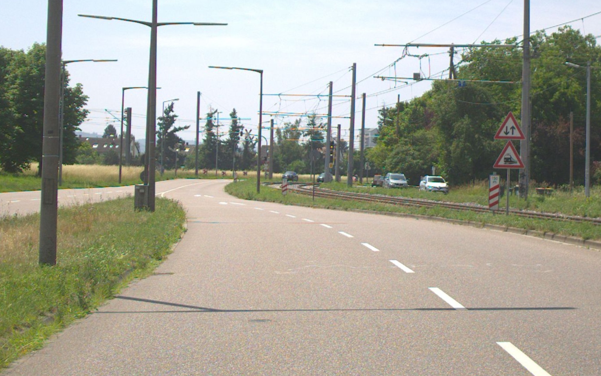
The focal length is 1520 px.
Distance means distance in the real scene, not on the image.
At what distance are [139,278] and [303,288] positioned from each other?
2.59 metres

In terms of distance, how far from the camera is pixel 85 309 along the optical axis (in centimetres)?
1531

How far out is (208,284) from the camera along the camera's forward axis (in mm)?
19532

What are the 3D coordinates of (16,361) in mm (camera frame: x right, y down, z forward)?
(-2133, 1291, 11439)

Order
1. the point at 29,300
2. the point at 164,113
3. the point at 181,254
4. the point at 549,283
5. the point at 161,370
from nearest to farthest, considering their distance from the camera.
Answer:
the point at 161,370, the point at 29,300, the point at 549,283, the point at 181,254, the point at 164,113

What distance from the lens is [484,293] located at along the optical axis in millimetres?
17856

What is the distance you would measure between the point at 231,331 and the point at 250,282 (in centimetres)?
584

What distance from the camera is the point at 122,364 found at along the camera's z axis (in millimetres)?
11529

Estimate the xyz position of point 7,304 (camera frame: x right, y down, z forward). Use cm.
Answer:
(-270, 106, 1405)

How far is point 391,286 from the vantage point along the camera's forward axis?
18825 mm

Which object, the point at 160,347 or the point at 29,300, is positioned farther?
the point at 29,300

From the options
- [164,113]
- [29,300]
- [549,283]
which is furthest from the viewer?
[164,113]

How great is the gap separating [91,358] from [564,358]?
145 inches

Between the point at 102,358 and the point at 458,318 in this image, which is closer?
the point at 102,358

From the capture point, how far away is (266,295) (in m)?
17.7

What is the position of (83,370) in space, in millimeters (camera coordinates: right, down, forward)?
(-1592, 1331, 11164)

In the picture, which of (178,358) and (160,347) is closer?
(178,358)

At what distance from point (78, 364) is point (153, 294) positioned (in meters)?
6.48

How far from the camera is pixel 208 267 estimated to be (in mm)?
22730

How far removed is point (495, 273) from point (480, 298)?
4033mm

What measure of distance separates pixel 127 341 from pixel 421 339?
250cm

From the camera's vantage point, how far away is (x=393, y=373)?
35.8 feet

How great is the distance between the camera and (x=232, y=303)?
16703 mm
